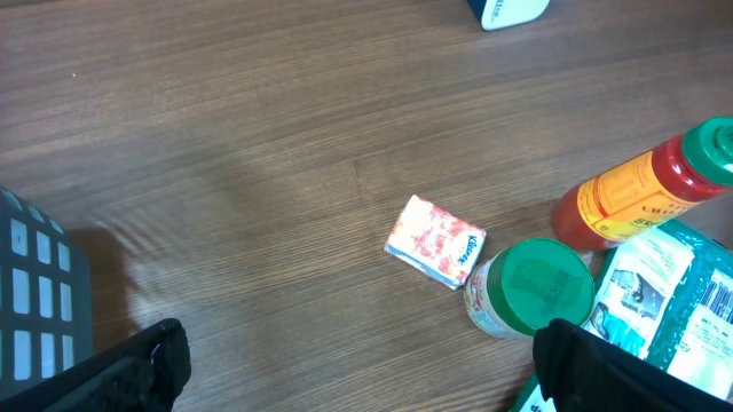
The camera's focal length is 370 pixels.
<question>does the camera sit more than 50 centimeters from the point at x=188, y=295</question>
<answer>No.</answer>
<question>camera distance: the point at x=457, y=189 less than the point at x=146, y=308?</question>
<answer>No.</answer>
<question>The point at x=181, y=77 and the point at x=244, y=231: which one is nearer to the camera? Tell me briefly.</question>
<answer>Pretty sure it's the point at x=244, y=231.</answer>
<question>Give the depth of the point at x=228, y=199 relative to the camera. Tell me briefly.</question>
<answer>I'd estimate 34.5 centimeters.</answer>
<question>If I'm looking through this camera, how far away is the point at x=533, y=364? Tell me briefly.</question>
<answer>Close to 31.0 centimeters.</answer>
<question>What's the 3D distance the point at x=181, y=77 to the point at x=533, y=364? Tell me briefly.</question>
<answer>Best guess: 43.8 centimeters.</answer>
